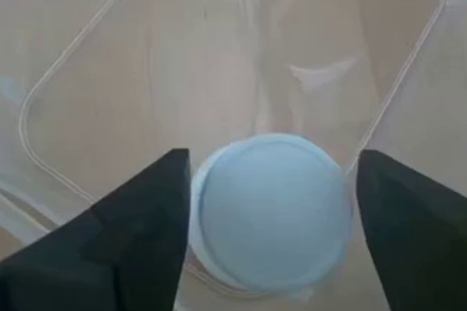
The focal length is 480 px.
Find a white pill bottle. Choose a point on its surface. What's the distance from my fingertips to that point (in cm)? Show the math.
Where the fingertips would meet: pixel (275, 186), depth ~ 10.9 cm
White pill bottle: pixel (271, 207), depth ~ 10.8 cm
Forward = object depth - fingertip depth = 10.8 - 10.9 = -0.1 cm
Right of the fingertips ~ -0.1 cm
Down from the fingertips ~ 0.5 cm
Distance = sqrt(forward**2 + right**2 + down**2) = sqrt((-0.1)**2 + (-0.1)**2 + 0.5**2) = 0.5 cm
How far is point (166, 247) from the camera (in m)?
0.09
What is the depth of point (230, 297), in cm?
16.9
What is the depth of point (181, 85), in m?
0.19
